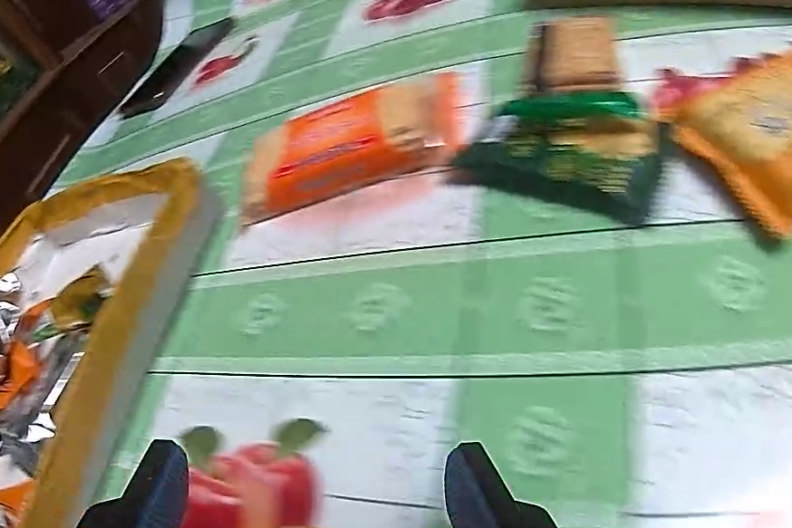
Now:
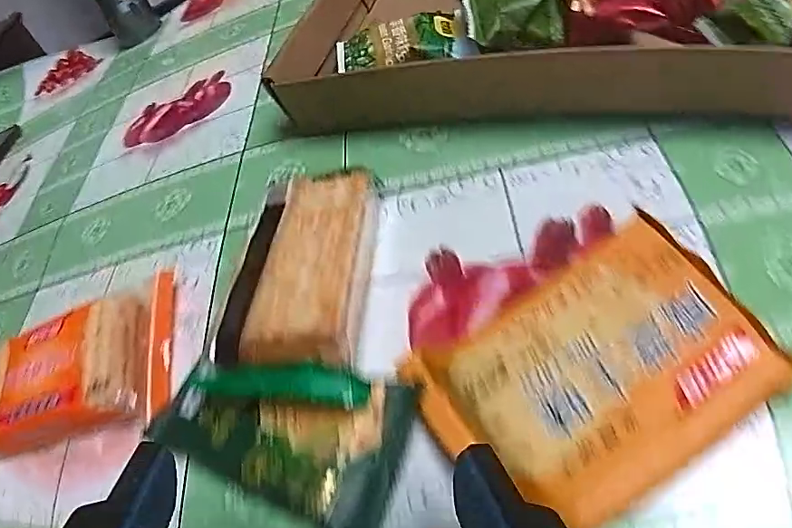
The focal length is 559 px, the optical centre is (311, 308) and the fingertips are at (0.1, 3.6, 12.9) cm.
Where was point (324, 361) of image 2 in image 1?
[616, 94]
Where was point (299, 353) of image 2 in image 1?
[595, 86]
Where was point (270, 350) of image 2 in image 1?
[574, 84]
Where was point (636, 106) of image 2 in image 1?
[790, 3]
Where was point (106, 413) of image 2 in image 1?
[405, 155]
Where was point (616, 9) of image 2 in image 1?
out of view
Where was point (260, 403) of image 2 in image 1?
[556, 128]
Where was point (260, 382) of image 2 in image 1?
[571, 103]
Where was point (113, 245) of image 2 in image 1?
[375, 73]
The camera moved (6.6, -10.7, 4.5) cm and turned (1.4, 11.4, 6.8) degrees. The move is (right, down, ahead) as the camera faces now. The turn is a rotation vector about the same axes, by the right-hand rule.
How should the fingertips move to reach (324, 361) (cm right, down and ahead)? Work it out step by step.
In image 1: (616, 94)
Lens distortion: too large to triangulate
Depth by eye ≈ 16.1 cm
Right of the camera = (x - centre x) × depth / focal length = (324 - 311) × 16.1 / 559 = 0.4 cm
Down from the camera = (y - centre y) × depth / focal length = (361 - 308) × 16.1 / 559 = 1.5 cm
Offset = (right, down, depth) - fingertips = (0.4, 1.5, 16.1) - (0.1, 3.6, 12.9) = (0.3, -2.1, 3.2) cm
Between the fingers? no
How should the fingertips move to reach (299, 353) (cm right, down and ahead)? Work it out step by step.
In image 1: (595, 86)
Lens distortion: too large to triangulate
Depth by eye ≈ 16.3 cm
Right of the camera = (x - centre x) × depth / focal length = (299 - 311) × 16.3 / 559 = -0.3 cm
Down from the camera = (y - centre y) × depth / focal length = (353 - 308) × 16.3 / 559 = 1.3 cm
Offset = (right, down, depth) - fingertips = (-0.3, 1.3, 16.3) - (0.1, 3.6, 12.9) = (-0.4, -2.3, 3.4) cm
Between the fingers? no
